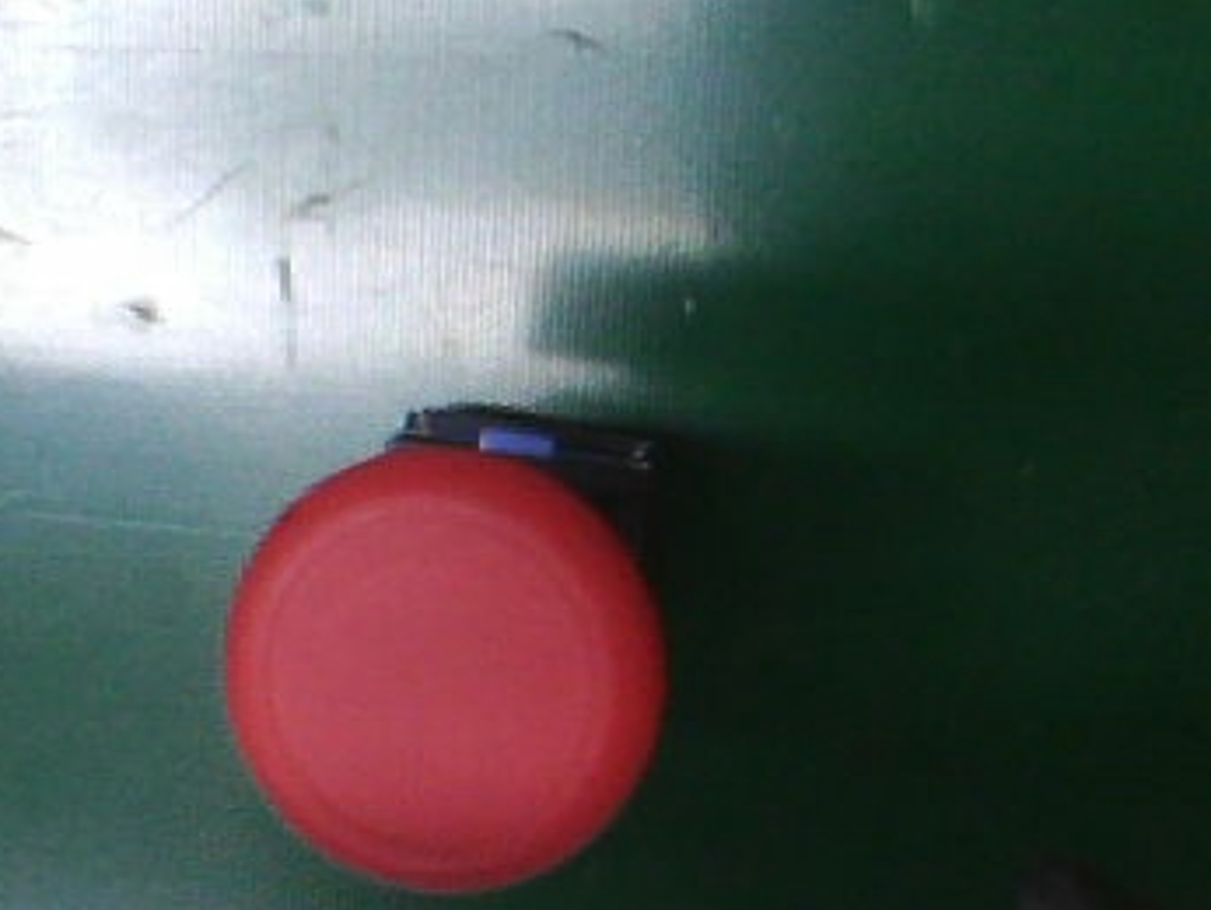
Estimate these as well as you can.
Before the grasp: does the red button near 442,624 fit within a 0.6 inches grip aperture? (Y/N)
N
